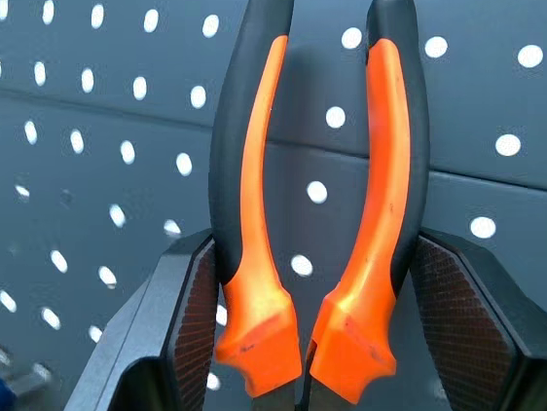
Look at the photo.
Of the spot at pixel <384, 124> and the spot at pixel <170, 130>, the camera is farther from the spot at pixel <170, 130>.
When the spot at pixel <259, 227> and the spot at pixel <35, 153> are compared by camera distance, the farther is the spot at pixel <35, 153>.
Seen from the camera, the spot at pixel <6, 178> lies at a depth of 15.6 cm.
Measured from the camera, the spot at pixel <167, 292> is 6.9 cm away.
